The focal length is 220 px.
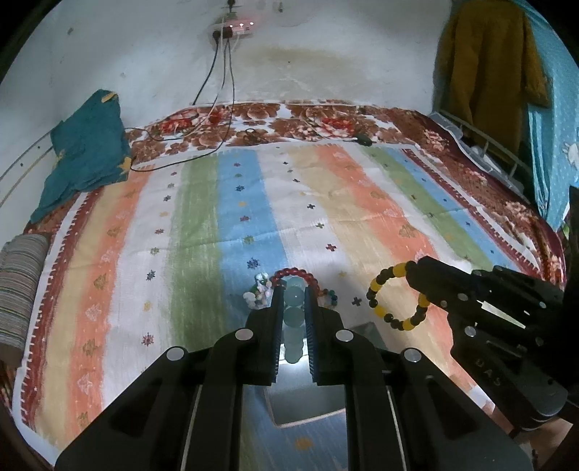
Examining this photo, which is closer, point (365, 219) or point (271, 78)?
point (365, 219)

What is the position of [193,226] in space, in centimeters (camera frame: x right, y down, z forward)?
(-20.6, -2.7, 42.8)

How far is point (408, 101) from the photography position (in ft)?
3.21

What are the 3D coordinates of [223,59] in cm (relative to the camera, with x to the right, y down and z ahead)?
(-29.3, -75.0, 67.4)

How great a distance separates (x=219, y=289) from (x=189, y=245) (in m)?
0.12

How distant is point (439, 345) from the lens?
0.27 m

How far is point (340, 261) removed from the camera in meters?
0.39

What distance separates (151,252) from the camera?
0.37 m

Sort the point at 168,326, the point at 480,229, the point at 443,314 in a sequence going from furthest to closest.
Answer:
the point at 480,229
the point at 443,314
the point at 168,326

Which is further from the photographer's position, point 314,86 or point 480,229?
point 314,86

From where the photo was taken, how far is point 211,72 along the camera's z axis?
70.0 cm

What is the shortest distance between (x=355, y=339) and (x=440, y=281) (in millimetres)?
88

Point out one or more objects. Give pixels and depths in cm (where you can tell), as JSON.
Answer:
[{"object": "glass box", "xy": [300, 406]}, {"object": "yellow-and-black bead bracelet", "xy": [394, 297]}, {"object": "striped bedspread", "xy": [326, 203], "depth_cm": 49.7}]

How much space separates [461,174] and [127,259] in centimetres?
117.2

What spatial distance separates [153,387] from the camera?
0.153 ft

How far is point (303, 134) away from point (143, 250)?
677mm

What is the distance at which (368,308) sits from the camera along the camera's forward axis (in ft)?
1.06

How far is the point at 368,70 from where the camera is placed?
2.709 ft
